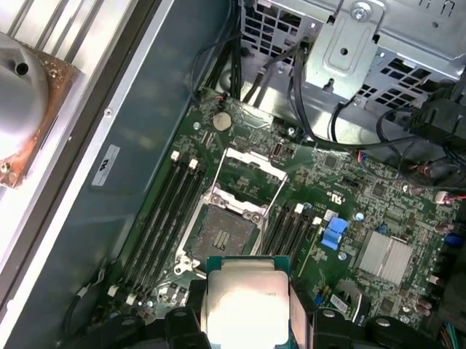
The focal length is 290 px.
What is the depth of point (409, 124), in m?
0.256
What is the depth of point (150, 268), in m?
0.296
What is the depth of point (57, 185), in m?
0.155
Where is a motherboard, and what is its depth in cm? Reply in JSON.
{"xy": [243, 185], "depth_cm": 30.5}
